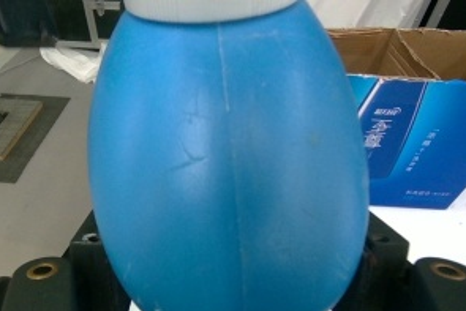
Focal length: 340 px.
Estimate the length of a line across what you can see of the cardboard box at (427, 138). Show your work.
Physical size ≈ 18.8 cm
Edges: (427, 30), (427, 207)
Apparent size = 207 - 30 = 177 px
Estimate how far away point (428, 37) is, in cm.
34.5
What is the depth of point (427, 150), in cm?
33.1
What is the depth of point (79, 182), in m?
1.331
